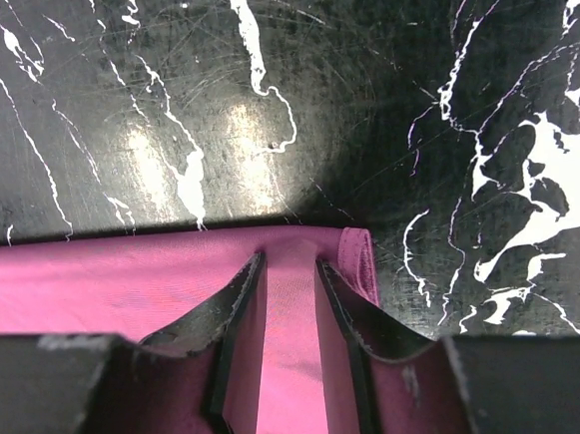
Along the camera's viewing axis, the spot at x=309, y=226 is 14.5 cm out.
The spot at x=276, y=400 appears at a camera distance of 19.3 cm.
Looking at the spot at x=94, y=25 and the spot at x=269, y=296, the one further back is the spot at x=269, y=296.
